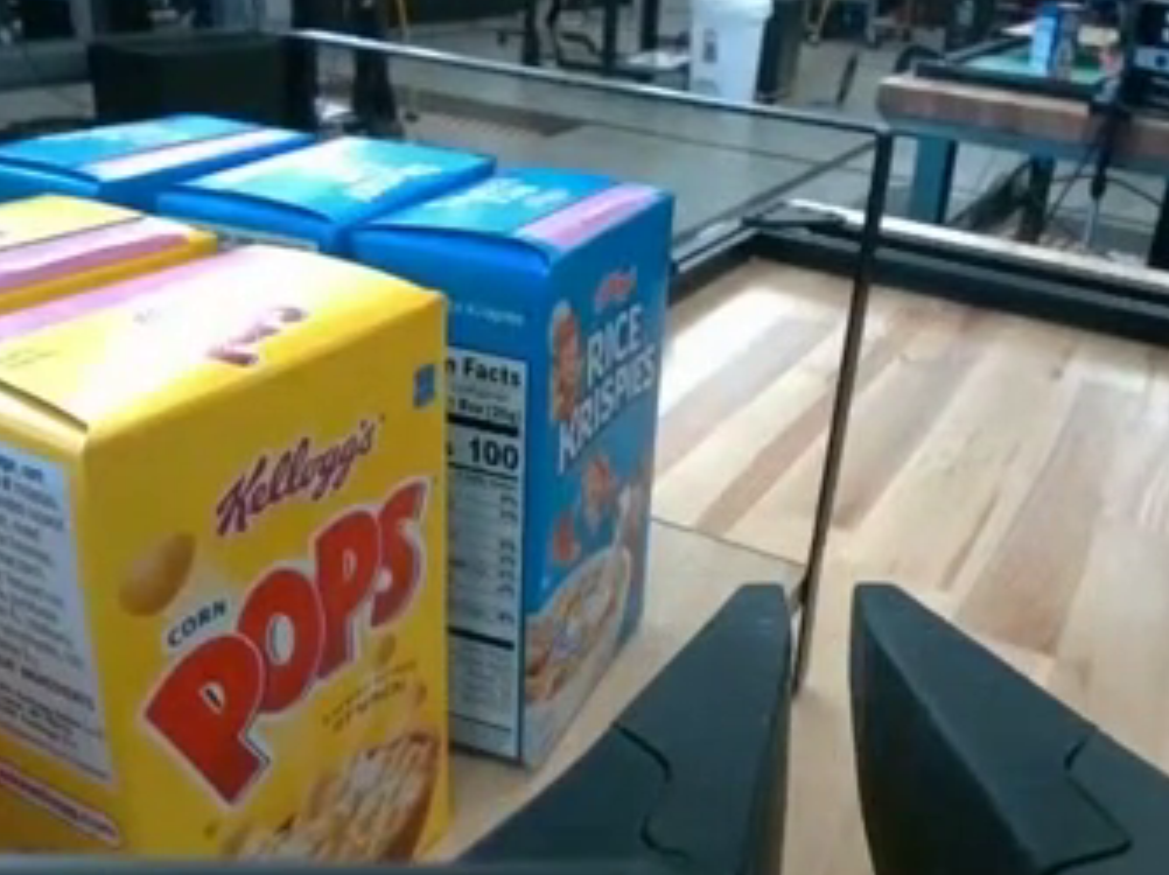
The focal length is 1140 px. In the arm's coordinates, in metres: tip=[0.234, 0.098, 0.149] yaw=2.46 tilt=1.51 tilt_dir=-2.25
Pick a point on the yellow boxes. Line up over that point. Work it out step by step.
Yellow boxes: at (180, 558)
Going straight down, the gripper lands: below the image
Gap right in the image ~ -0.083 m
Gap up in the image ~ 0.041 m
Image right, in the arm's axes = (cos(yaw), sin(yaw)) = (cos(2.46), sin(2.46)) = (-0.777, 0.630)
Image up, in the arm's axes = (-sin(yaw), cos(yaw)) = (-0.630, -0.777)
Move = gap right * image right + gap up * image up = -0.083 * (-0.777, 0.630) + 0.041 * (-0.630, -0.777) = (0.039, -0.084) m
New position = tip + move = (0.234, 0.098) + (0.039, -0.084) = (0.273, 0.014) m
Length of the move = sqrt(0.039**2 + (-0.084)**2) = 0.093 m
Lined up to begin with (within 0.02 m)? 0.093 >= 0.02, so no
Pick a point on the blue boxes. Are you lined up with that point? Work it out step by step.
Blue boxes: at (530, 418)
Going straight down, the gripper lands: below the image
Gap right in the image ~ -0.047 m
Gap up in the image ~ 0.111 m
Image right, in the arm's axes = (cos(yaw), sin(yaw)) = (cos(2.46), sin(2.46)) = (-0.777, 0.630)
Image up, in the arm's axes = (-sin(yaw), cos(yaw)) = (-0.630, -0.777)
Move = gap right * image right + gap up * image up = -0.047 * (-0.777, 0.630) + 0.111 * (-0.630, -0.777) = (-0.033, -0.116) m
New position = tip + move = (0.234, 0.098) + (-0.033, -0.116) = (0.201, -0.018) m
Length of the move = sqrt((-0.033)**2 + (-0.116)**2) = 0.121 m
Lined up (within 0.02 m)? 0.121 >= 0.02, so no
